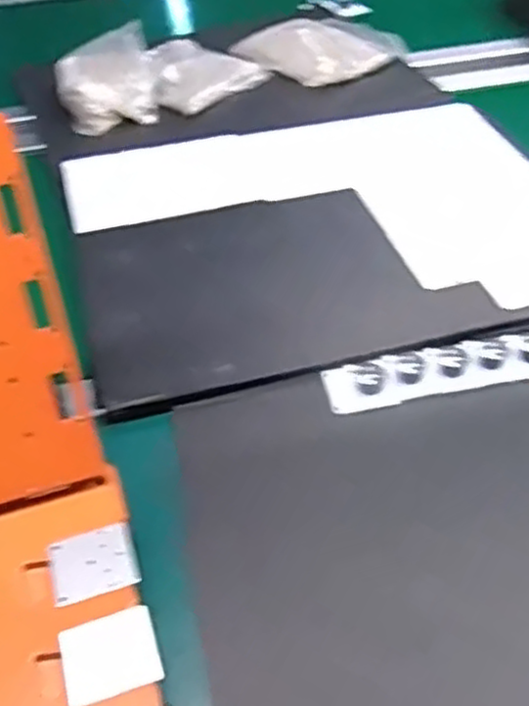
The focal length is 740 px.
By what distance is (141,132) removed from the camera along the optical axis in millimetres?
877

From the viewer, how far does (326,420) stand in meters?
0.560

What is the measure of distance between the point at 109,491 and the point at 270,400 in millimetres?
150

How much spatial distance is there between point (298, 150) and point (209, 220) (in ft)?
0.453

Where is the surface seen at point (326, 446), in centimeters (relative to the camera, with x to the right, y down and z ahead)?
(4.6, 7.0, 55.2)

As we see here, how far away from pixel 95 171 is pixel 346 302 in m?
0.315

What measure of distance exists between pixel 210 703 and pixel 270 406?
8.69 inches

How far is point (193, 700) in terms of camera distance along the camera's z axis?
417 millimetres

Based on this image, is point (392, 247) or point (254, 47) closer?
point (392, 247)

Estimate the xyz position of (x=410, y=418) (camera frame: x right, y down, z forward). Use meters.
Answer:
(0.112, 0.050, 0.564)

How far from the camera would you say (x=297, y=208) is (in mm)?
743

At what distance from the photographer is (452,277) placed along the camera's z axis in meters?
0.653

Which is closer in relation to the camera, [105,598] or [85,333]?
[105,598]

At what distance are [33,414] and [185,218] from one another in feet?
1.072

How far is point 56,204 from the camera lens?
2.463 feet

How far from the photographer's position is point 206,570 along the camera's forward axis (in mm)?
481

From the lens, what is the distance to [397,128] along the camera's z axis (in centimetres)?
81.0

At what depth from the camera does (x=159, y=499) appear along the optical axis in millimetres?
512

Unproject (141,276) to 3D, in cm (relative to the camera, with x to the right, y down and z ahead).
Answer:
(-11.3, -7.0, 67.5)

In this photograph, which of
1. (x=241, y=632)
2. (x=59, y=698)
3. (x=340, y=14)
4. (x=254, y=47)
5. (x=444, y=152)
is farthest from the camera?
(x=340, y=14)

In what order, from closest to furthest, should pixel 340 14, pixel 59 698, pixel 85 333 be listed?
pixel 59 698, pixel 85 333, pixel 340 14

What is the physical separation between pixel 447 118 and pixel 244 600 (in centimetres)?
58.9

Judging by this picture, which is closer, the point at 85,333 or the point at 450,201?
the point at 85,333
